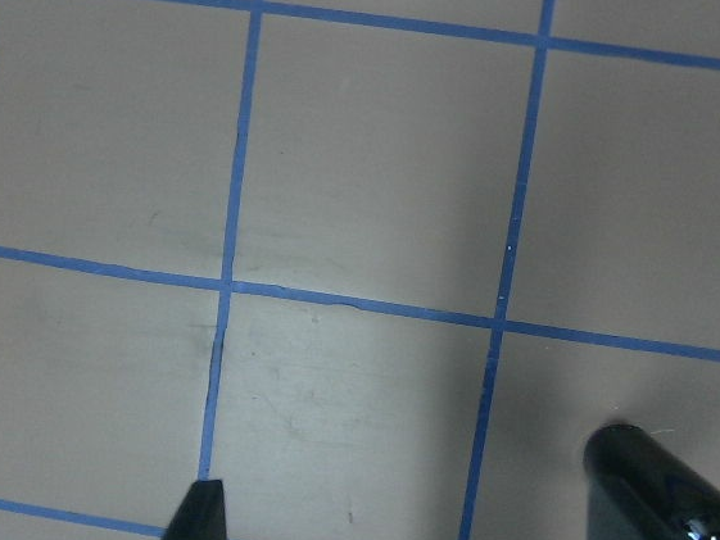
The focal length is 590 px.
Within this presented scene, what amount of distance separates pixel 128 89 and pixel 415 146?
0.829 ft

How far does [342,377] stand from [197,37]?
1.048 feet

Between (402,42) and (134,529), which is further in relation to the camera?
(134,529)

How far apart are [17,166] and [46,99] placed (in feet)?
0.213

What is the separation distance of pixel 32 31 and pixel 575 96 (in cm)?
46.8

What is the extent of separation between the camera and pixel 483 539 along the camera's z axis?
531 mm

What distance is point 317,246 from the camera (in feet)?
1.698

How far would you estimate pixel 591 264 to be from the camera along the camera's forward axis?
506mm

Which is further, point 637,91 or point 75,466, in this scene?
point 75,466

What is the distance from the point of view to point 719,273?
50.1cm

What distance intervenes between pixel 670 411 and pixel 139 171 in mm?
507

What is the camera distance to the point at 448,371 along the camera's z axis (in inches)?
20.49

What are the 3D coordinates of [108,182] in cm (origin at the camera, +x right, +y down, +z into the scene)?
(-22.1, -7.7, 52.3)

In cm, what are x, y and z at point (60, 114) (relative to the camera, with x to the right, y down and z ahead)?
(-26.2, -13.6, 52.0)

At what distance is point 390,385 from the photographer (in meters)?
0.524

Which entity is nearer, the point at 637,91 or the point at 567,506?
the point at 637,91

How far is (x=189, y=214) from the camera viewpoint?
1.710 ft

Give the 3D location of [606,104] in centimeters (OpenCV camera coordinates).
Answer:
(20.5, -13.8, 49.5)

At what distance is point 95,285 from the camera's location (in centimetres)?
53.1

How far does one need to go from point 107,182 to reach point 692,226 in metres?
0.504

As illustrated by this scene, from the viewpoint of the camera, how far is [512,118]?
50.0cm
